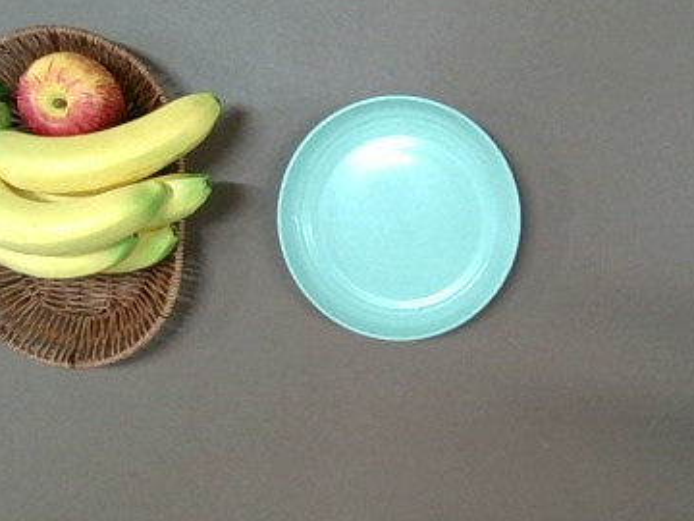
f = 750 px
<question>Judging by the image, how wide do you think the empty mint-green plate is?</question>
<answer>200 millimetres</answer>
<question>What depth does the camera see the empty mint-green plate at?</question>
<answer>629 millimetres</answer>
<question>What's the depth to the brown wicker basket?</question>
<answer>656 millimetres</answer>
